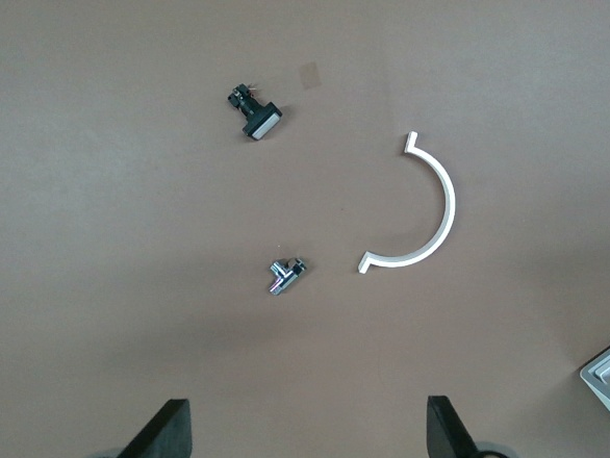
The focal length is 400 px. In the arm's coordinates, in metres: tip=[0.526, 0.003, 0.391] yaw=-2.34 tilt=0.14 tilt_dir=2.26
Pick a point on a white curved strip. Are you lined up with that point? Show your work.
White curved strip: at (371, 259)
Going straight down, the gripper lands at: (333, 234)
Gap right in the image: about 0.050 m
Gap up in the image: about -0.032 m
Image right, in the arm's axes = (cos(yaw), sin(yaw)) = (cos(-2.34), sin(-2.34)) = (-0.696, -0.718)
Image up, in the arm's axes = (-sin(yaw), cos(yaw)) = (0.718, -0.696)
Move = gap right * image right + gap up * image up = 0.050 * (-0.696, -0.718) + (-0.032) * (0.718, -0.696) = (-0.058, -0.014) m
New position = tip + move = (0.526, 0.003) + (-0.058, -0.014) = (0.468, -0.011) m
Length of the move = sqrt((-0.058)^2 + (-0.014)^2) = 0.060 m
Lined up (within 0.02 m)? 0.060 >= 0.02, so no
